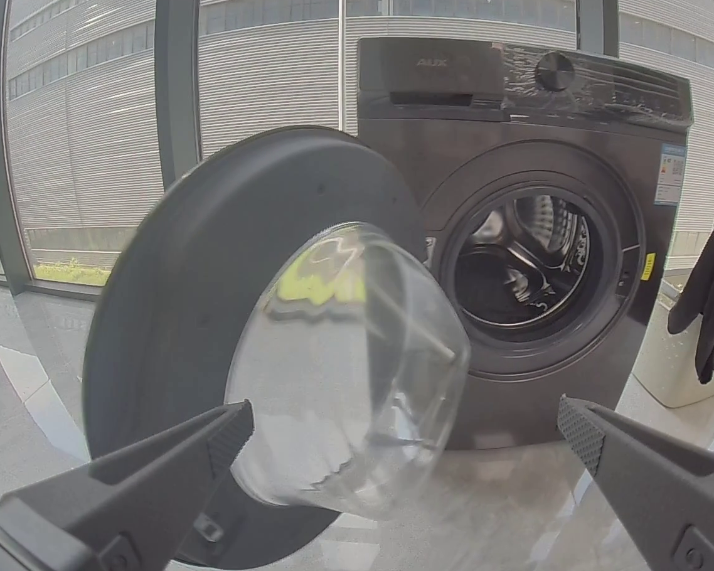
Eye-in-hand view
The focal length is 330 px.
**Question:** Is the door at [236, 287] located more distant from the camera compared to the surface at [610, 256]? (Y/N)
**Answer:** N

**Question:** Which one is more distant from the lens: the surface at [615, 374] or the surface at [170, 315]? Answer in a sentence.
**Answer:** Between the surface at [615, 374] and the surface at [170, 315], the greater distance from the camera belongs to the surface at [615, 374].

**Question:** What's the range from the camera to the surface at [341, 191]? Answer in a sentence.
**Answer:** The depth of the surface at [341, 191] is 27.3 centimetres.

